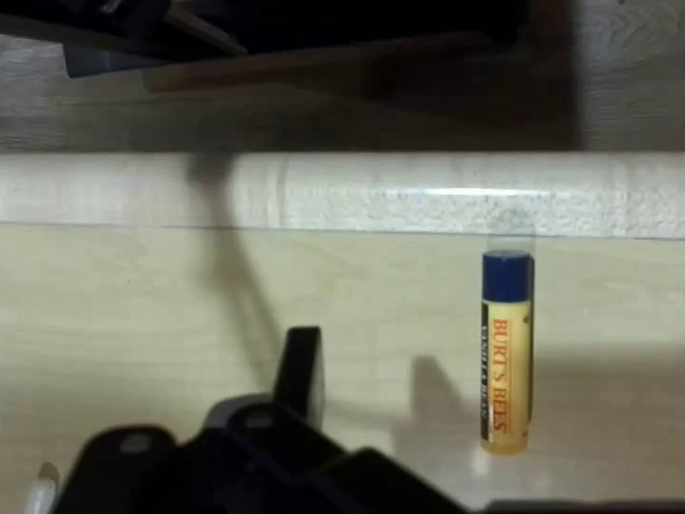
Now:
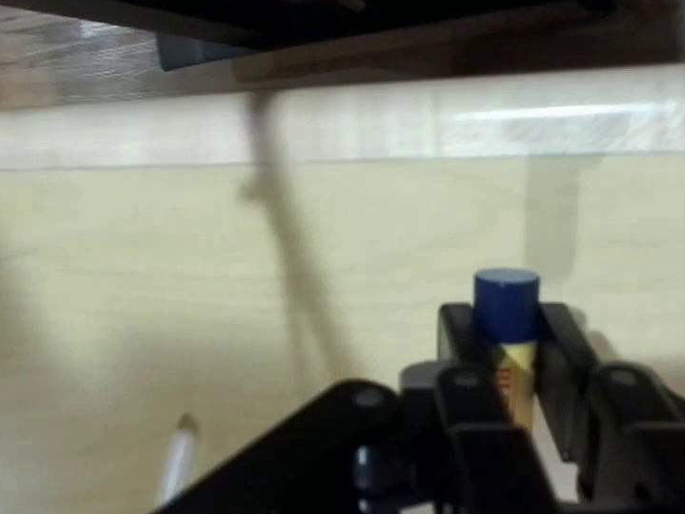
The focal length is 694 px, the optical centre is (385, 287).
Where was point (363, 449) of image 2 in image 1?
on the gripper
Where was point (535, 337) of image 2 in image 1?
moved
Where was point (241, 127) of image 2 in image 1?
[94, 191]
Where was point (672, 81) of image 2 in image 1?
[480, 172]
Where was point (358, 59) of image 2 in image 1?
[269, 75]
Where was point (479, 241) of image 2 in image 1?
[316, 307]
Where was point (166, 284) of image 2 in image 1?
[24, 337]
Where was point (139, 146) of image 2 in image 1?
out of view
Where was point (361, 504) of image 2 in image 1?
on the gripper
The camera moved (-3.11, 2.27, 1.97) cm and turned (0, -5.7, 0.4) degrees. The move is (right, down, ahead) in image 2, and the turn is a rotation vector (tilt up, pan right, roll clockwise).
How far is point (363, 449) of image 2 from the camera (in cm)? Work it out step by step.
Same point in image 1: it moves with the camera, so can't triangulate
Depth: about 11.1 cm
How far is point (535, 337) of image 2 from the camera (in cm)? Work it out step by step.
Same point in image 1: it moved, so can't triangulate
Depth: about 15.9 cm
